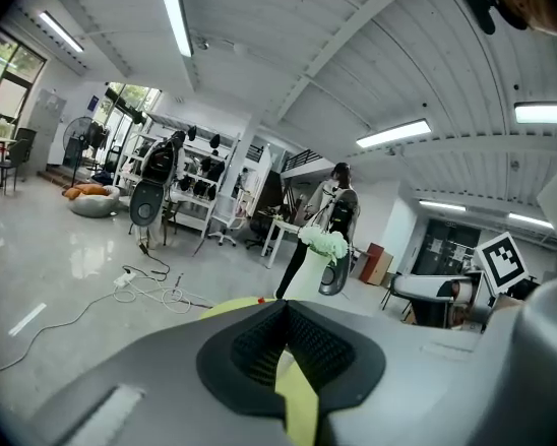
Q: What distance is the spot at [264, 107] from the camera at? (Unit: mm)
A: 2775 mm
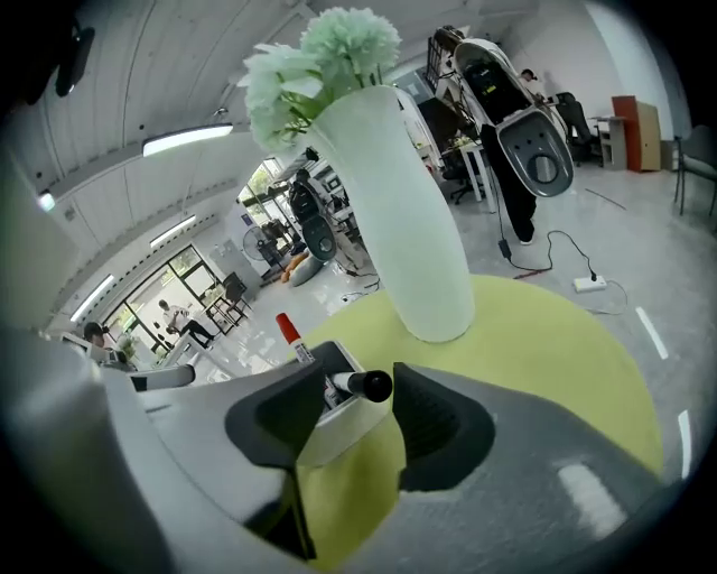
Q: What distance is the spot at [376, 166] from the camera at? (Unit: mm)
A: 111 mm
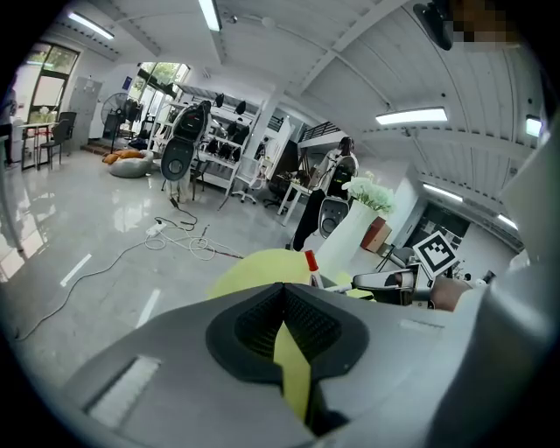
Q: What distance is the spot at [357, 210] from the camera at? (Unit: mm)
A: 301 mm
